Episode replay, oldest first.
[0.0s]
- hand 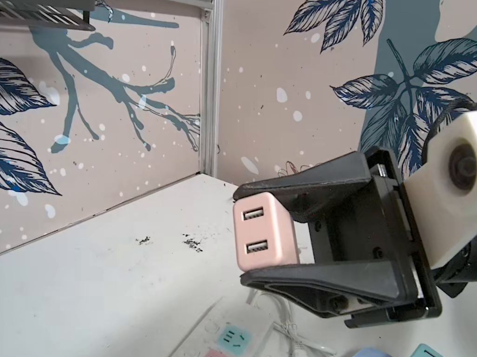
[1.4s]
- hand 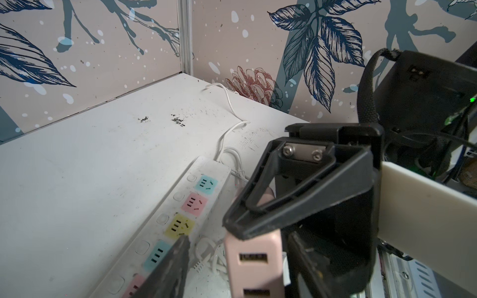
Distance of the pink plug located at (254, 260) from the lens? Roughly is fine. 74 millimeters
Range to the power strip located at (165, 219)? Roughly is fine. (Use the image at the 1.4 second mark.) 262 millimeters
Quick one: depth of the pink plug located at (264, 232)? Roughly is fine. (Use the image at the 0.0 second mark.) 165 millimeters
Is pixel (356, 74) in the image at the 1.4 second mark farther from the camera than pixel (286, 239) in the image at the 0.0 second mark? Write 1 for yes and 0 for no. 1
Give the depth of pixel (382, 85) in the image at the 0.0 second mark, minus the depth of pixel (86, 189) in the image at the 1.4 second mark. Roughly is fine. 328 millimeters
